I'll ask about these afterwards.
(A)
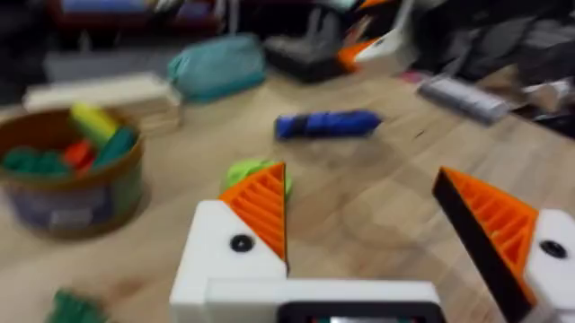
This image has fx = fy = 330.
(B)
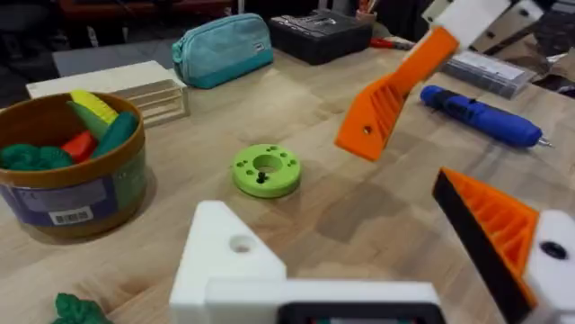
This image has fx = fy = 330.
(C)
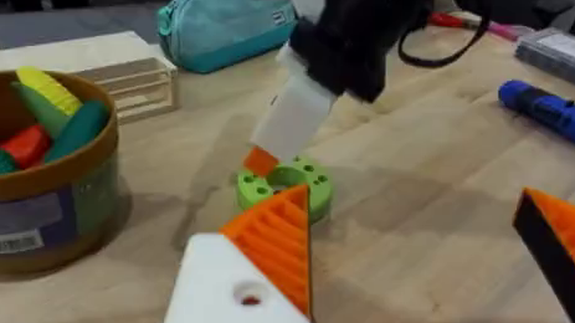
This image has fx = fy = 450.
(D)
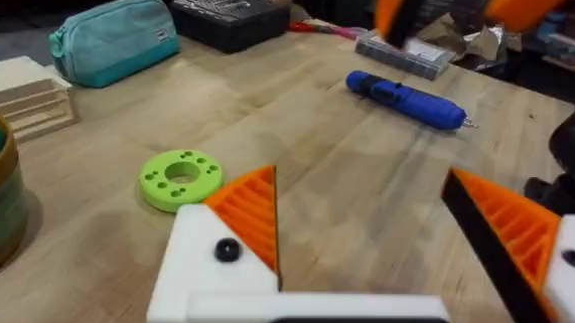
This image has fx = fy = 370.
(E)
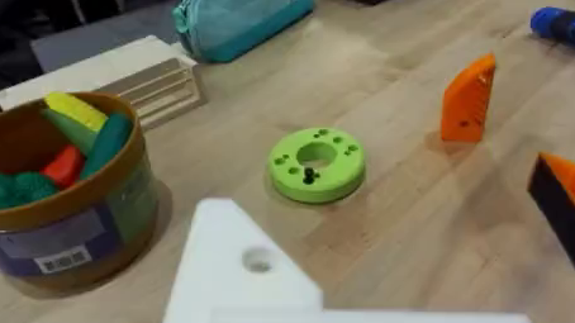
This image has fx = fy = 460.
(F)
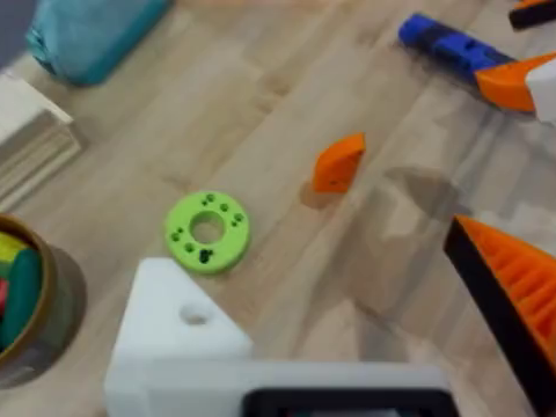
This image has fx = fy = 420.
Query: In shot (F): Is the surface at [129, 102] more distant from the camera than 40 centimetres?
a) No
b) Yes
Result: b)
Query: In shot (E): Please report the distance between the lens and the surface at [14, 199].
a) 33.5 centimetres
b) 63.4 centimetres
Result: a)
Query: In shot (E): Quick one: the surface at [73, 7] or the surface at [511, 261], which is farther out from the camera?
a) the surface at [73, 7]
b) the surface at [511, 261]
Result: a)
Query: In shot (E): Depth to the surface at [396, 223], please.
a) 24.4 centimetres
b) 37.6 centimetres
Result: b)
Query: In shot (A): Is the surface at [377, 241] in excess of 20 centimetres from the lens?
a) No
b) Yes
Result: b)
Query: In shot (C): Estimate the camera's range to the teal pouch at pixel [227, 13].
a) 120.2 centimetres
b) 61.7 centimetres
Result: b)
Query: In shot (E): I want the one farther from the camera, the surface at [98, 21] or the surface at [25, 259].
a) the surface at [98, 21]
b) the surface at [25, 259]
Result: a)
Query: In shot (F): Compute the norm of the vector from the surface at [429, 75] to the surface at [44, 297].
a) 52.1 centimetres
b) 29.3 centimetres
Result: a)
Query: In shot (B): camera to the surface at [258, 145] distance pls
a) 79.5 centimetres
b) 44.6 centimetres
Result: b)
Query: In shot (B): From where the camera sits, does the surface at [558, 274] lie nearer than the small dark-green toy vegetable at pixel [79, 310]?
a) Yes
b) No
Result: a)
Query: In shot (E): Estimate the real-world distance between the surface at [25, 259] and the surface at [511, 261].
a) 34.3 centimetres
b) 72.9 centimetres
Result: a)
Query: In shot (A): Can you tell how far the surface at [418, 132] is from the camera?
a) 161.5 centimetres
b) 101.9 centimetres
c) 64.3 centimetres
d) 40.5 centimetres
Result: c)
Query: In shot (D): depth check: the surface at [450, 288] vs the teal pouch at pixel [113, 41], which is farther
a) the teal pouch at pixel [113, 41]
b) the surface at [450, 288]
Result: a)
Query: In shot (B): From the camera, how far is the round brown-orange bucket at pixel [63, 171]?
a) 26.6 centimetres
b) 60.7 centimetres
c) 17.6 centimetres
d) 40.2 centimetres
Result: a)
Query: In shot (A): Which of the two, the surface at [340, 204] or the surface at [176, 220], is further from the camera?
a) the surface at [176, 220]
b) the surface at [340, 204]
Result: b)
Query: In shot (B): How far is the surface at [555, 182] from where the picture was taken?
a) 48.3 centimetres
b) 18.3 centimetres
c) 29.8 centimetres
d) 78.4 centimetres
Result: a)
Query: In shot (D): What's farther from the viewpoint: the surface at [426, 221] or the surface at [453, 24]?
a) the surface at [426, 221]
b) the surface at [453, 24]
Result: b)
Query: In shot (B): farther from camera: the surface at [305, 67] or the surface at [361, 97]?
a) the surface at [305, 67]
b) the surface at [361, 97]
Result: a)
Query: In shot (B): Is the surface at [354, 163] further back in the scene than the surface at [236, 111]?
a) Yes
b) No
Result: b)
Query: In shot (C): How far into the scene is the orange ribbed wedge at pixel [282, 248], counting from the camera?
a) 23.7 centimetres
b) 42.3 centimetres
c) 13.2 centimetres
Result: c)
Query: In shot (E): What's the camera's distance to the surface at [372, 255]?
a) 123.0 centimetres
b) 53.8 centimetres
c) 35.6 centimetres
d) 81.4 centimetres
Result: c)
